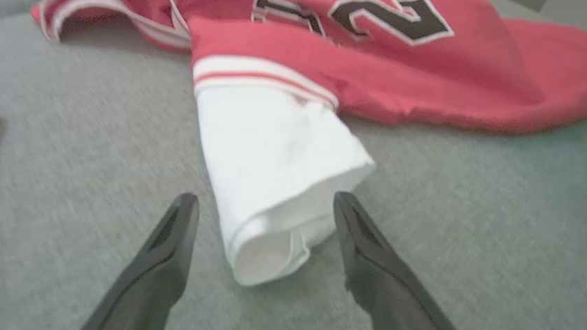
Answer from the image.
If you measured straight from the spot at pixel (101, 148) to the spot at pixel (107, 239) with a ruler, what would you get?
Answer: about 5.0 centimeters
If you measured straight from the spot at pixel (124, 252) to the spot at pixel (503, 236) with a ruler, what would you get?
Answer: about 16.9 centimeters
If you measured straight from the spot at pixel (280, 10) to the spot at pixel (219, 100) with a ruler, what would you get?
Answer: about 11.6 centimeters
